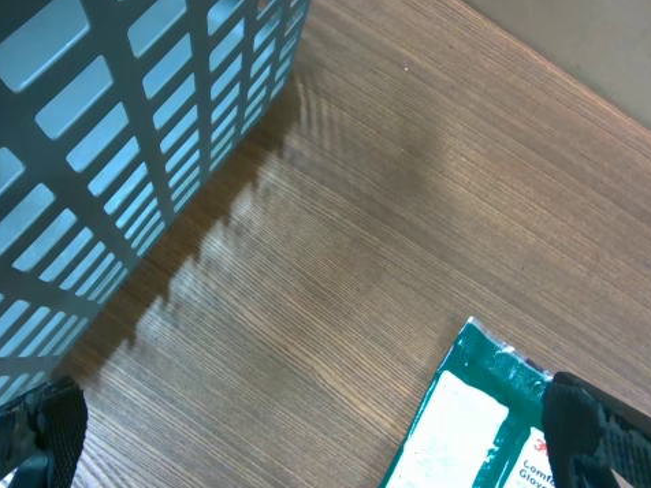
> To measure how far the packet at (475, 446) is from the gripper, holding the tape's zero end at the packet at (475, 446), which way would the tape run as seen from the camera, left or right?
left
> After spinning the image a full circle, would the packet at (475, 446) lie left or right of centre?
right
